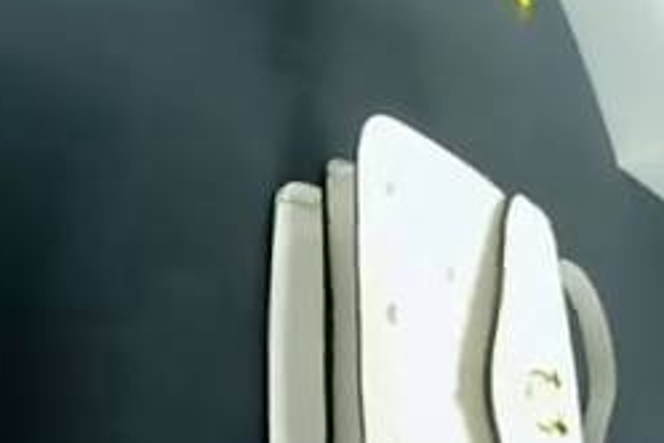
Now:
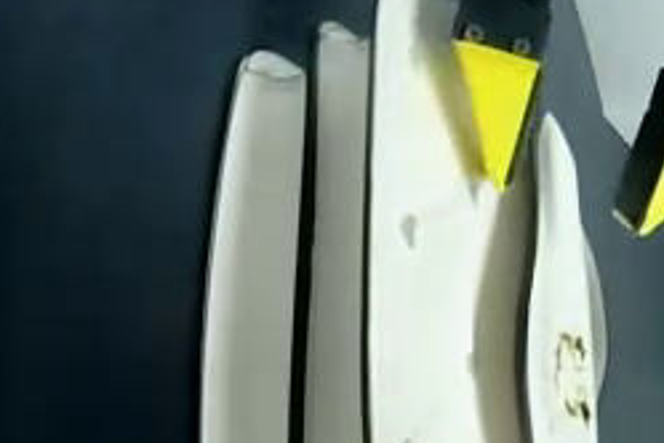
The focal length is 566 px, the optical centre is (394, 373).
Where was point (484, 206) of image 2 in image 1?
[461, 286]
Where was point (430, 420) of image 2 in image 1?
[415, 435]
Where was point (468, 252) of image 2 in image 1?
[443, 319]
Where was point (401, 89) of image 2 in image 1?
[382, 213]
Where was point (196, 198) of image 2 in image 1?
[257, 299]
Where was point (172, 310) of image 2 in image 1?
[247, 377]
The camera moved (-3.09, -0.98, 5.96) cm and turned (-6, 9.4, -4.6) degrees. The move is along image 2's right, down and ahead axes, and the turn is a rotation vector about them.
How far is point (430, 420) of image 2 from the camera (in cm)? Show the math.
In image 1: (415, 435)
Lens distortion: small
With the camera's turn undone = (415, 435) rotated by (6, -9.4, 4.6) degrees = (319, 373)
Disparity in x = 319 - 430 = -111 px
Pixels from centre = 319 - 394 = -75 px
Depth = (focal length * move right - pixels from centre * move ahead) / disparity = (566 * (-3.09) - (-75) * 5.96) / (-111) = (-1748.94 - (-447)) / (-111) = -1301.94 / (-111) = 11.7 cm
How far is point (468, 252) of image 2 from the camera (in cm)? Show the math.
In image 1: (443, 319)
Lens distortion: small
With the camera's turn undone = (443, 319) rotated by (6, -9.4, 4.6) degrees = (357, 259)
Disparity in x = 357 - 468 = -111 px
Pixels from centre = 357 - 394 = -37 px
Depth = (focal length * move right - pixels from centre * move ahead) / disparity = (566 * (-3.09) - (-37) * 5.96) / (-111) = (-1748.94 - (-220.52)) / (-111) = -1528.42 / (-111) = 13.8 cm
